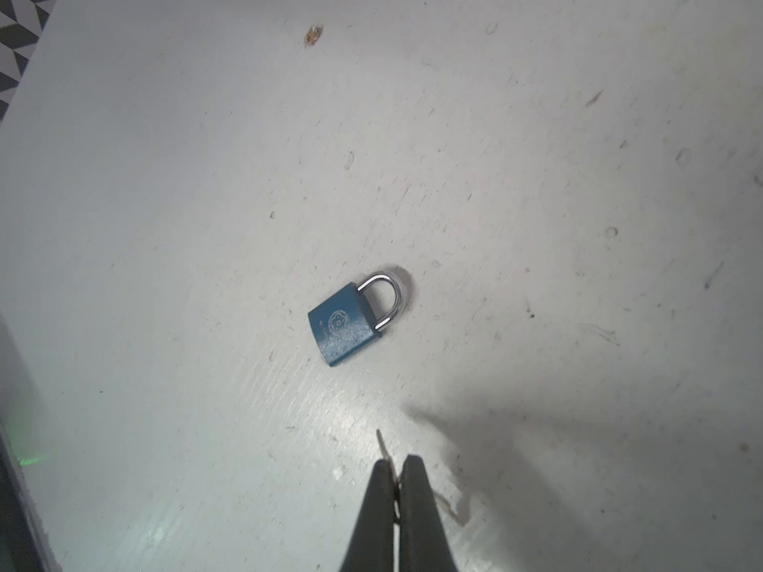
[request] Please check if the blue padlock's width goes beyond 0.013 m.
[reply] yes
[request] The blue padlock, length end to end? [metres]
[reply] I'd say 0.041 m.
